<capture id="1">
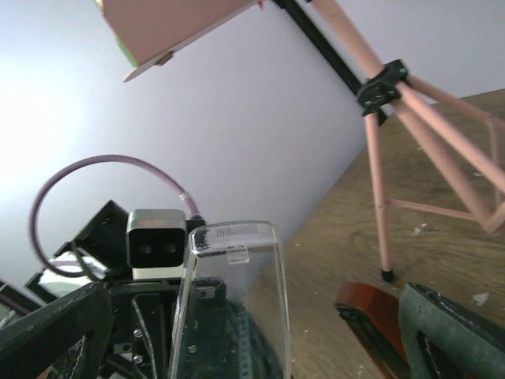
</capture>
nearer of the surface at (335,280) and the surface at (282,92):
The surface at (335,280).
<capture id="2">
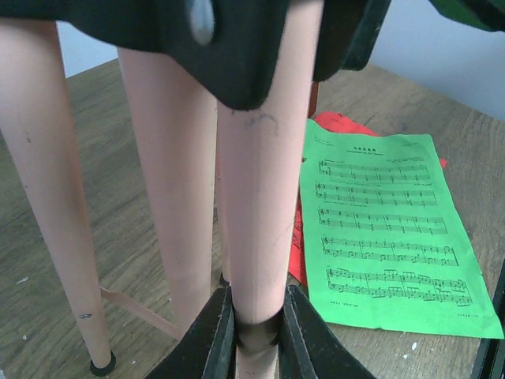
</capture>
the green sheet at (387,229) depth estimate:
0.388 metres.
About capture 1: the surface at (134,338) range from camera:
0.225 metres.
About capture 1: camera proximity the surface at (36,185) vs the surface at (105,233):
The surface at (105,233).
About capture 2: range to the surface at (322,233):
0.374 metres.
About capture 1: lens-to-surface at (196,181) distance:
0.826 metres.
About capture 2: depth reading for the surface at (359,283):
0.338 metres.
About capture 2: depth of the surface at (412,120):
0.545 metres.
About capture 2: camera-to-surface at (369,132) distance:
0.509 metres.
